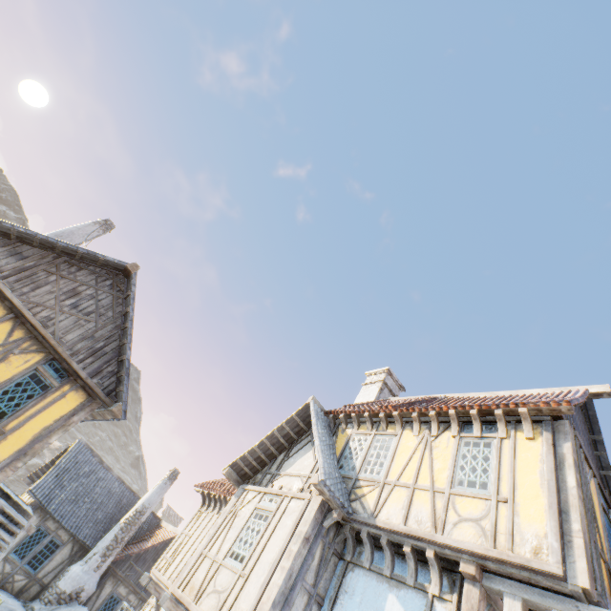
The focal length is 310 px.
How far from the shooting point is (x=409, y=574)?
5.96 m

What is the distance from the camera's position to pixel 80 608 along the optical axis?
13953 mm

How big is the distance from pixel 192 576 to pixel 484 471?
25.3ft

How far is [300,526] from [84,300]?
342 inches

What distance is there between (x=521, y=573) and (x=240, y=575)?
5668mm

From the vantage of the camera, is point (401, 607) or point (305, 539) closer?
point (401, 607)

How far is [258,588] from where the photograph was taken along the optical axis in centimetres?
637

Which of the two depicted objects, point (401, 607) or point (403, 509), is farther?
point (403, 509)

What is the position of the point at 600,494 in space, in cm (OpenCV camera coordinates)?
(647, 413, 669)

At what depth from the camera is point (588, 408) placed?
338 inches

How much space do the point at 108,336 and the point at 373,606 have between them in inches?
375

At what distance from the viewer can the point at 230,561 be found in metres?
7.52

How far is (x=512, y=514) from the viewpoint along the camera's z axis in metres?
5.40

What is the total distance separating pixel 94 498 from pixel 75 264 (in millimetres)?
15655

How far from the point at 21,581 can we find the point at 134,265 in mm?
16884

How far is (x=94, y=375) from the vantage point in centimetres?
891

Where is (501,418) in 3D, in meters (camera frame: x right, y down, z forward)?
(4.41, 2.54, 6.86)

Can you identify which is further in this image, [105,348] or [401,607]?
[105,348]

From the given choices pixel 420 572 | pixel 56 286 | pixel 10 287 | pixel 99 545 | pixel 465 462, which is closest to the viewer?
pixel 420 572

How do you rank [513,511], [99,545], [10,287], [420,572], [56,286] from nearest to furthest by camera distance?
[513,511] < [420,572] < [10,287] < [56,286] < [99,545]

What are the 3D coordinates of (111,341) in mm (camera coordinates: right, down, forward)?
(-6002, 1106, 9438)

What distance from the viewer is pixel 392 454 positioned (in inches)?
313

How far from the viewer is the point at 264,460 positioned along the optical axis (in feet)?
34.7
